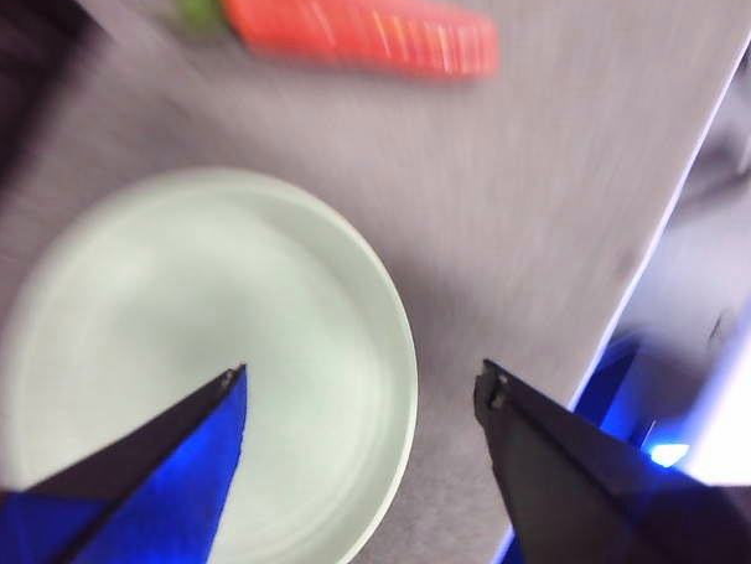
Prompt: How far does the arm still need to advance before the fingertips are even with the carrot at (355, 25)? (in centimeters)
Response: 19 cm

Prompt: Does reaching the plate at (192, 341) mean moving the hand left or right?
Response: left

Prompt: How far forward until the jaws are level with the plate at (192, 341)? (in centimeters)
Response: 14 cm

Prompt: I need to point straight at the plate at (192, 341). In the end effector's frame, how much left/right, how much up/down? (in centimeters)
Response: left 9 cm, down 6 cm

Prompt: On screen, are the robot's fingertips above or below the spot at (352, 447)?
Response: above

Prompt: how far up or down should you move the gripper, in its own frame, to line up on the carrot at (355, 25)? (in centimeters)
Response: up 9 cm

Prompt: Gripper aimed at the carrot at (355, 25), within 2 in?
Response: no

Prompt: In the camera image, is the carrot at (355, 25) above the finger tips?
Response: yes

